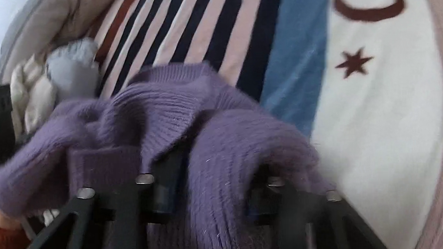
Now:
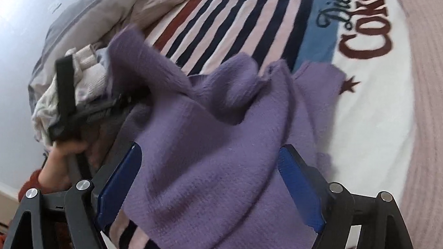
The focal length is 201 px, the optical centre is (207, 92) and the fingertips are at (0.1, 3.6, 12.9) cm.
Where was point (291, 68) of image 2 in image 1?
[270, 43]
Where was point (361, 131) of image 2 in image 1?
[380, 135]
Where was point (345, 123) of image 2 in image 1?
[359, 121]
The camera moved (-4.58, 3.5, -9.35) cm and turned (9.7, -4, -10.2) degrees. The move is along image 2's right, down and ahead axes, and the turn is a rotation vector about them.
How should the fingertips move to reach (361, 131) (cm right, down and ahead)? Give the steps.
Match in image 1: (380, 135)
Lens distortion: too large to triangulate
Depth by eye ≈ 20.1 cm
Right of the camera ≈ 20.1 cm
Down from the camera ≈ 5.1 cm
Offset = (right, down, depth) - fingertips = (20.1, 5.1, 20.1) - (0.1, 3.6, 12.9) = (20.0, 1.5, 7.2) cm
Would the fingertips close on that exact spot? no
